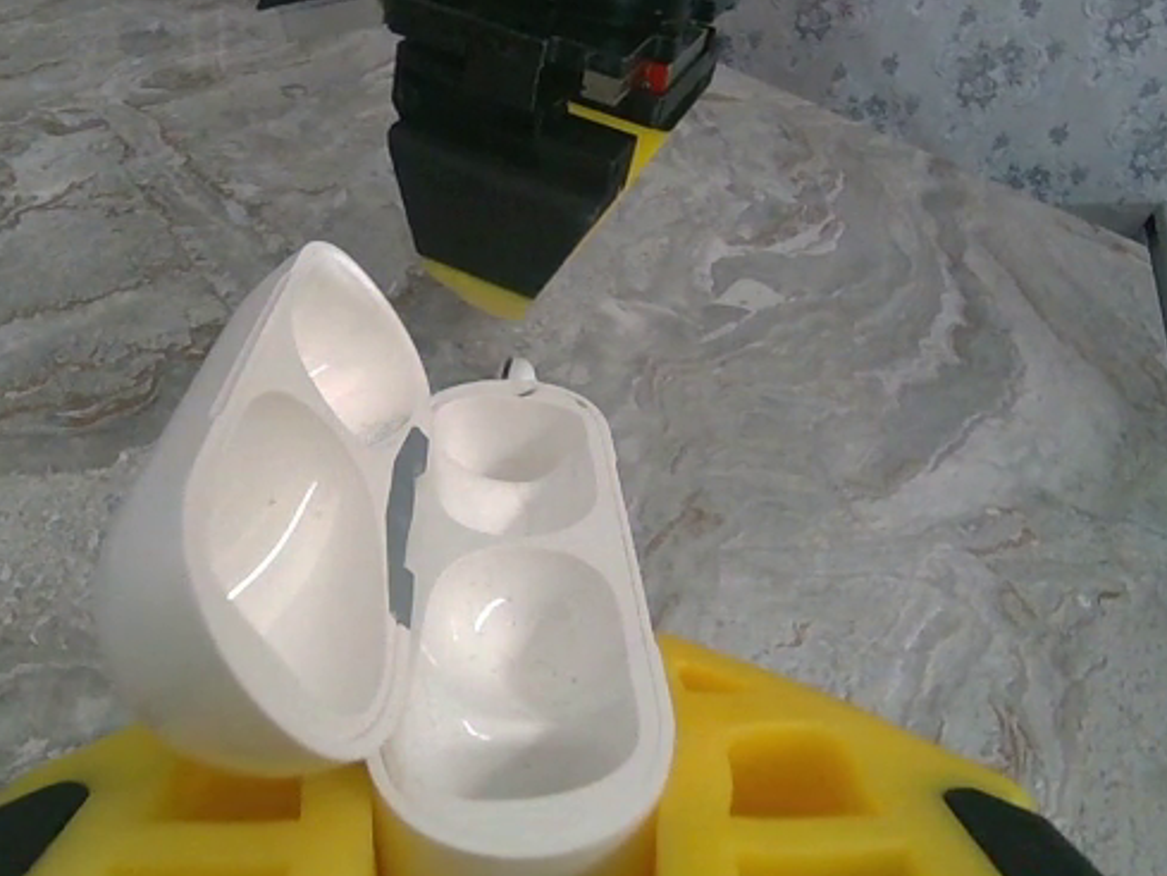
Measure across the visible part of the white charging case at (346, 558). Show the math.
Real size ~ 3.9 cm
Edges: (159, 444), (669, 755)
Size in pixels = sqrt((669 - 159)**2 + (755 - 444)**2) = 597 px
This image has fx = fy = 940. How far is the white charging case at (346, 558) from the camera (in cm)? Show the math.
Distance from the camera = focal length * real size / size in pixels = 940 * 3.9 / 597 = 6.1 cm
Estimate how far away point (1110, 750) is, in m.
0.28
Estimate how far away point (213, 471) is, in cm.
6.0
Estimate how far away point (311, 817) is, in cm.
5.8
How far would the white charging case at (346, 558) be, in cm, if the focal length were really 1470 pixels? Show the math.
Distance from the camera = focal length * real size / size in pixels = 1470 * 3.9 / 597 = 9.6 cm
